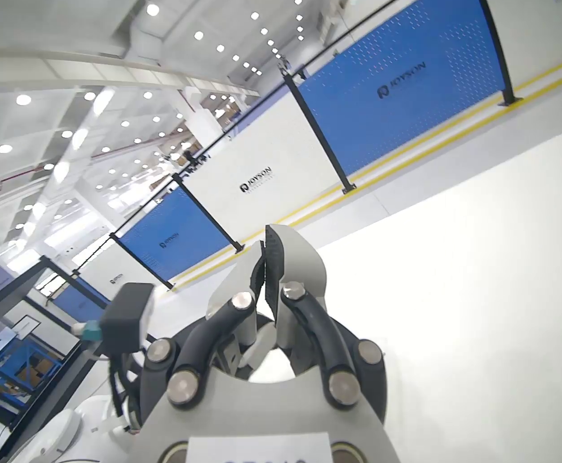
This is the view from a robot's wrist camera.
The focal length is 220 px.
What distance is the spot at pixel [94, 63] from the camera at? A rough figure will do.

249 cm

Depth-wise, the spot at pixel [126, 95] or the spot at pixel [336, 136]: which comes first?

The spot at pixel [336, 136]

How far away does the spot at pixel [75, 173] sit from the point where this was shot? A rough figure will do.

374 cm

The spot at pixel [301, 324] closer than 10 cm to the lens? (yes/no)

Yes

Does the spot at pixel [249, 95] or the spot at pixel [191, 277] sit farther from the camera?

The spot at pixel [249, 95]

